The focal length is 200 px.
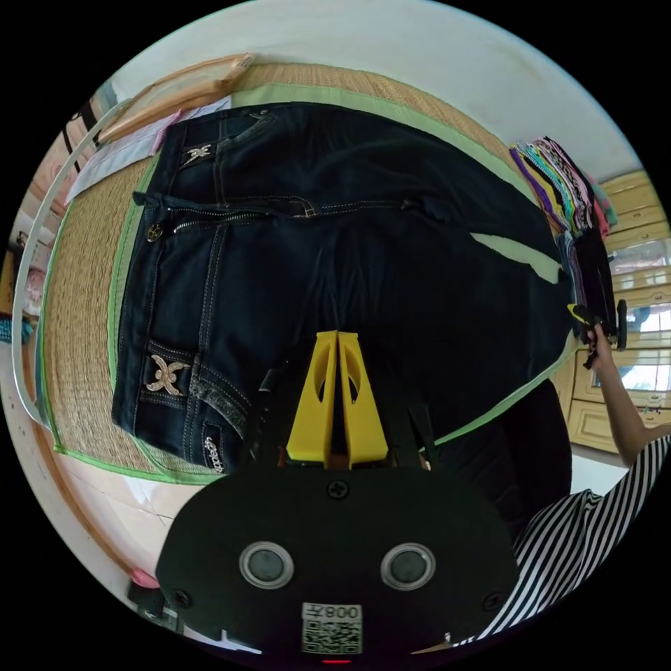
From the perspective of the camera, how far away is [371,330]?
0.547ft

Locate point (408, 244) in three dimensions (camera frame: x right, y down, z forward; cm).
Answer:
(6.9, -9.7, 17.4)

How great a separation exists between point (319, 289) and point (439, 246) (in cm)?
14.2

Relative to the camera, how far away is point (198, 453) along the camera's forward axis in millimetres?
121

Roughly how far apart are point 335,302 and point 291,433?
0.385 ft

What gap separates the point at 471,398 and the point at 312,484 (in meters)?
0.199

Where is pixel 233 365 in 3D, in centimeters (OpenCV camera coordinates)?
(-8.5, 1.9, 14.2)

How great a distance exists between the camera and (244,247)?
14.4 cm

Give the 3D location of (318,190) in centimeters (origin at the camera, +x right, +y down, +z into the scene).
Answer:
(-2.0, -14.7, 15.5)

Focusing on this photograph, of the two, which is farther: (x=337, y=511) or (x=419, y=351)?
(x=419, y=351)

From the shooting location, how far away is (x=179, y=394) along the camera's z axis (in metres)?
0.128

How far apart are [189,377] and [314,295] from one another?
127 mm

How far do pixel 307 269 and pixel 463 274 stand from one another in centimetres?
17.3

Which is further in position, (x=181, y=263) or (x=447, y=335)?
(x=447, y=335)

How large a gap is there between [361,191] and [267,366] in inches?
7.34

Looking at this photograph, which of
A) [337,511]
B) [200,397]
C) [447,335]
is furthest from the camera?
[447,335]

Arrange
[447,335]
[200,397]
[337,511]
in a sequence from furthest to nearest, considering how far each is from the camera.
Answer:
1. [447,335]
2. [200,397]
3. [337,511]

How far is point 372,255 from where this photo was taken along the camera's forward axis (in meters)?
0.167

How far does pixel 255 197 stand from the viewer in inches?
5.60

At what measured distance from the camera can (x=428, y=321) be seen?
0.177 meters

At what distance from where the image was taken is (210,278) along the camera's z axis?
0.453 ft

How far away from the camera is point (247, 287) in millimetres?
146

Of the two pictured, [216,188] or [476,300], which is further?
[476,300]
